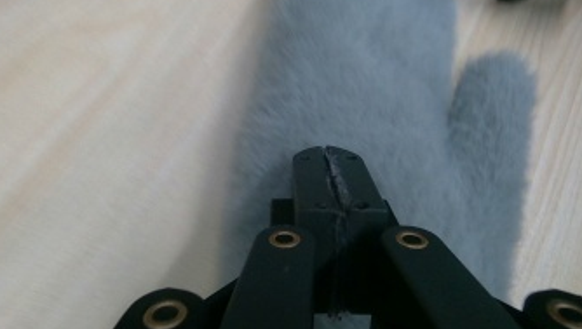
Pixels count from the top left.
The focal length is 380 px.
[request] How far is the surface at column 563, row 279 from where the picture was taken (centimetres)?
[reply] 14.3 cm from the camera.
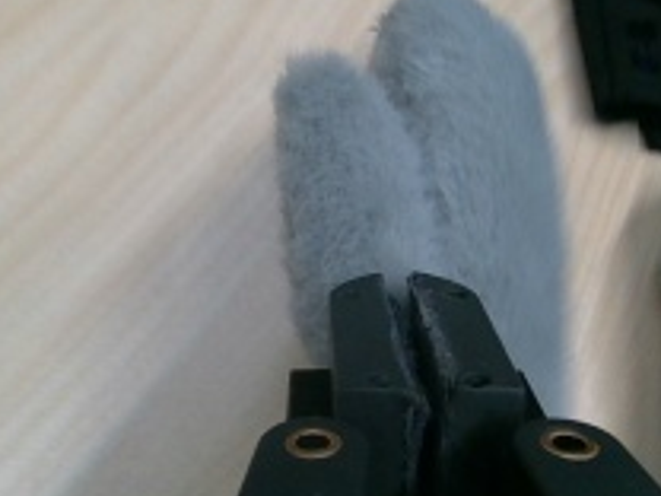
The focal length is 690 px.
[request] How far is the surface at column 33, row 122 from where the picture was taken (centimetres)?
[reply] 21.2 cm from the camera.
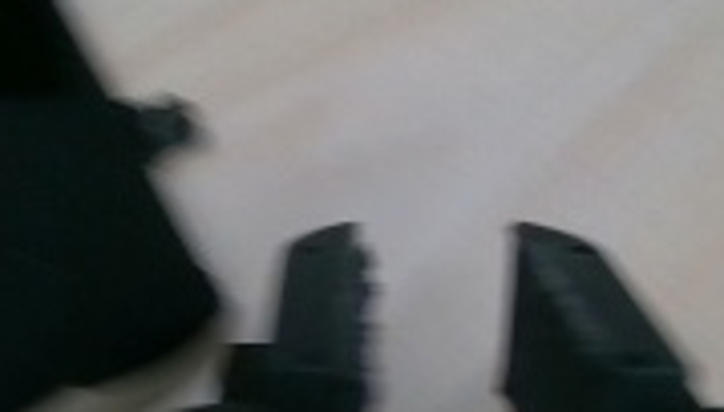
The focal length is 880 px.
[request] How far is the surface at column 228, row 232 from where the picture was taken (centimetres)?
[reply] 15.0 cm from the camera.
